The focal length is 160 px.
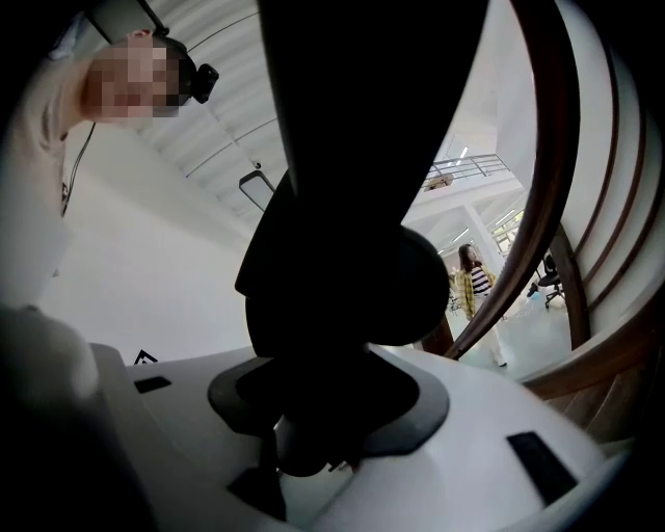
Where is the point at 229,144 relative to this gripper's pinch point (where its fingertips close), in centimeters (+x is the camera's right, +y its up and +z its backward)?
(-80.8, 100.5, -83.6)

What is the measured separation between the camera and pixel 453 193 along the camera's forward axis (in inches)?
99.49

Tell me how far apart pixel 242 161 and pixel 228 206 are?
591mm

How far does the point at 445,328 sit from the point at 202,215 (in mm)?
1864

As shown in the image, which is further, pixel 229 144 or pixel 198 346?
pixel 229 144

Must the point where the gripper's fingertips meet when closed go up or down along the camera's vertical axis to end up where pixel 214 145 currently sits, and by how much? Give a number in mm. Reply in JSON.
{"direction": "up", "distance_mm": 997}

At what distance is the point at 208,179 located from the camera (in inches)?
44.45

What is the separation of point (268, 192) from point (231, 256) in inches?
28.86

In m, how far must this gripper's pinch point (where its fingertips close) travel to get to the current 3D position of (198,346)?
1.116

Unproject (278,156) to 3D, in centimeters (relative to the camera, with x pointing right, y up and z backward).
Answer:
(-46.7, 96.7, -121.1)

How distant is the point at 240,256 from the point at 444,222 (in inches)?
164.81

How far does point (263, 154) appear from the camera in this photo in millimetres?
1140

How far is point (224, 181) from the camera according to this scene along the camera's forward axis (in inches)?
48.38

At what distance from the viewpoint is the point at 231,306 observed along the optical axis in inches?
45.57

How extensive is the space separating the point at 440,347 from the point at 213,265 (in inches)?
62.50

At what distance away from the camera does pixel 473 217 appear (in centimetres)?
237.4

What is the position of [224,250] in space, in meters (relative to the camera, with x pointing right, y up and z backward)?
(-1.004, 0.122, -1.318)

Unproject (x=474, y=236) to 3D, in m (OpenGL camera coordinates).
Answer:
(2.896, 0.554, -2.492)

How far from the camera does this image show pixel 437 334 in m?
0.571

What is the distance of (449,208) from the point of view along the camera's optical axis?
2518 mm

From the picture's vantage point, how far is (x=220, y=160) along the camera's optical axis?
3.378 feet

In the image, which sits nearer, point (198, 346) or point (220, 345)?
point (198, 346)

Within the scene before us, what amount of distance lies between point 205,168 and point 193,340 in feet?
4.473
